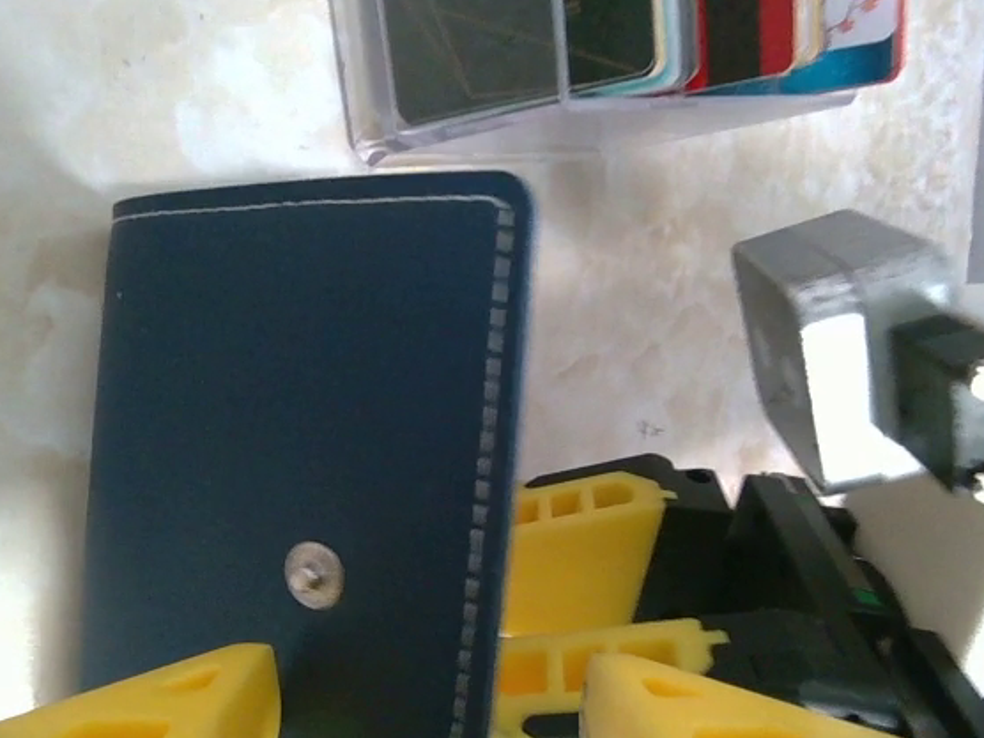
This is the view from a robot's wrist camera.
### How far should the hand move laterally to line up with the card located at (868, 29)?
right: 105 millimeters

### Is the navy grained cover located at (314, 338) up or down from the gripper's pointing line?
up

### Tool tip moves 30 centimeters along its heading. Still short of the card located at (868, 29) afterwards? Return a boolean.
false

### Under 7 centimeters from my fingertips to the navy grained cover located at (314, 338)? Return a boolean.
true

